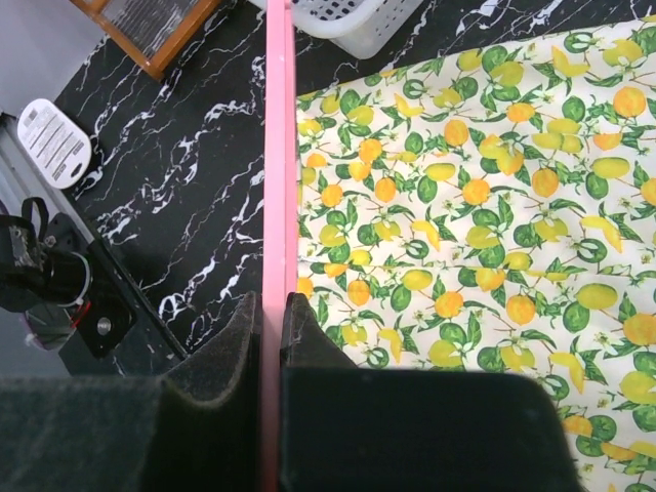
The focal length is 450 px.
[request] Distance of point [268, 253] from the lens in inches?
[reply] Maybe 5.2 inches.
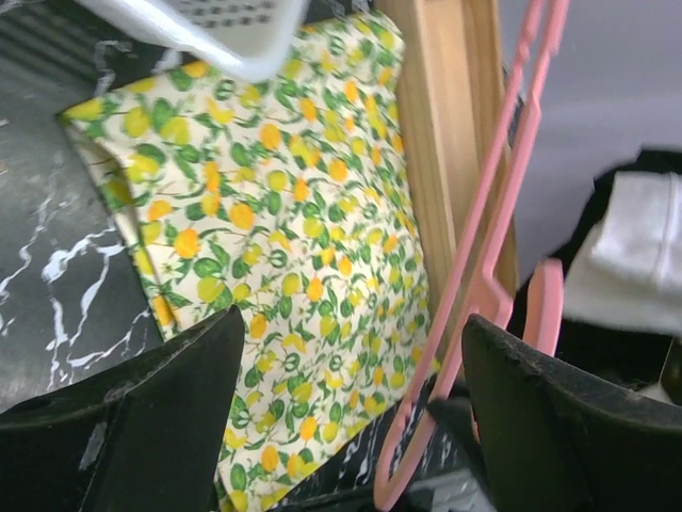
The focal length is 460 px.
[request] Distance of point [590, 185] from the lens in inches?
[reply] Maybe 34.0 inches.
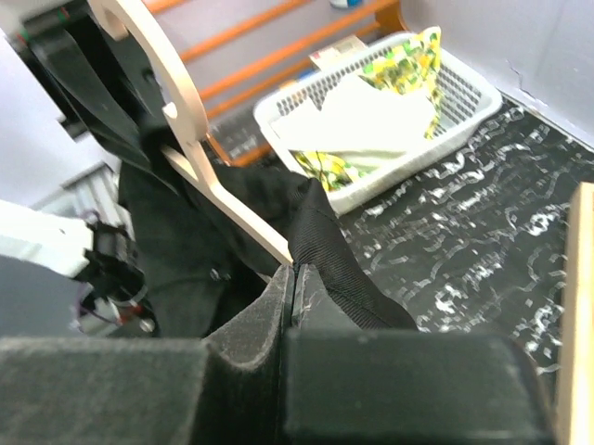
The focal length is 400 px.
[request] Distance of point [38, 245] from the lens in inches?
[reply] Maybe 19.8 inches.
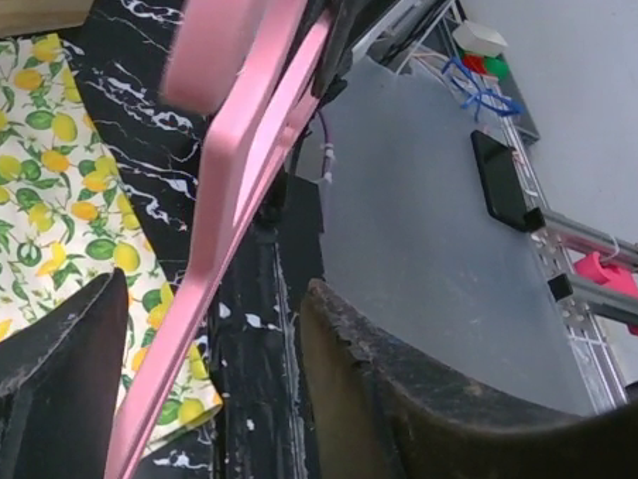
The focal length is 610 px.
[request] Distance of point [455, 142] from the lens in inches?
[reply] Maybe 36.4 inches.
